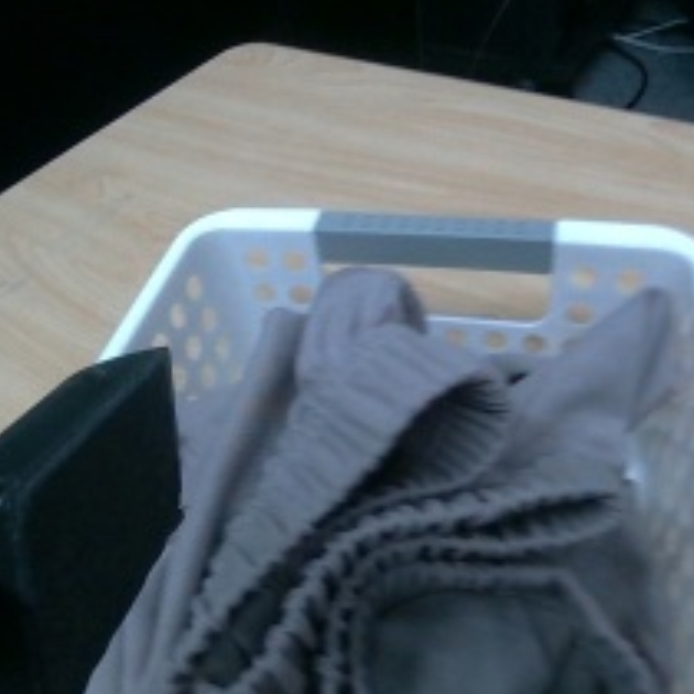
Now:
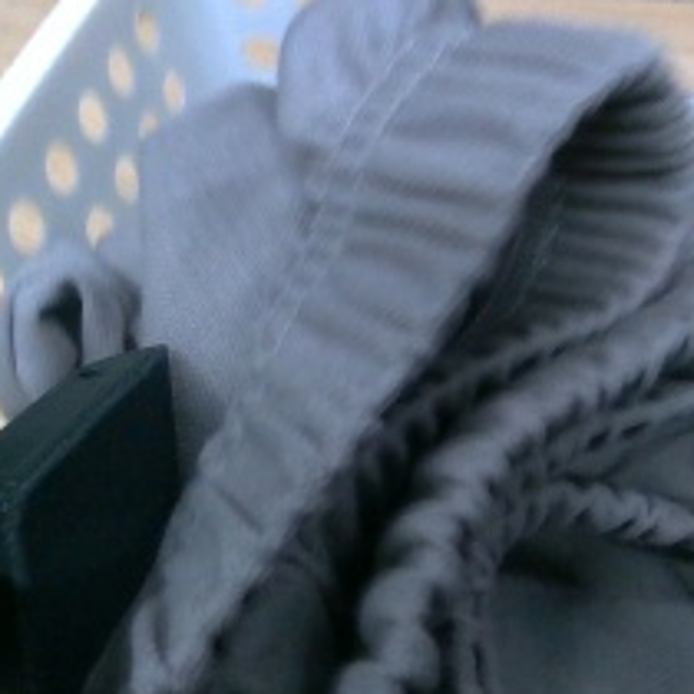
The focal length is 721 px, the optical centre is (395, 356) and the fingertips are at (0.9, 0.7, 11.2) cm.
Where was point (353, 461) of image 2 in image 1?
[301, 544]
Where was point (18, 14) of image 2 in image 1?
[104, 233]
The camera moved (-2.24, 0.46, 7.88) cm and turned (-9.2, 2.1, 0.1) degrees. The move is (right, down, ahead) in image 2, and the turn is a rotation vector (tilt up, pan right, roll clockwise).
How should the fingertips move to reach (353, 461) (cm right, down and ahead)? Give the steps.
In image 1: (301, 544)
Lens distortion: small
With the camera's turn undone = (301, 544) rotated by (9.2, -2.1, -0.1) degrees = (277, 425)
Disparity in x = 277 - 353 = -76 px
Pixels from centre = 277 - 395 = -118 px
Depth = (focal length * move right - pixels from centre * move ahead) / disparity = (721 * (-2.24) - (-118) * 7.88) / (-76) = (-1615.04 - (-929.84)) / (-76) = -685.2 / (-76) = 9.0 cm
Right of the camera = (x - centre x) * depth / focal length = (353 - 395) * 9.0 / 721 = -0.5 cm
Down from the camera = (y - centre y) * depth / focal length = (461 - 356) * 9.0 / 721 = 1.3 cm
Offset = (right, down, depth) - fingertips = (-0.5, 1.3, 9.0) - (0.9, 0.7, 11.2) = (-1.4, 0.6, -2.2) cm
Would closing now pinch that exact spot? yes
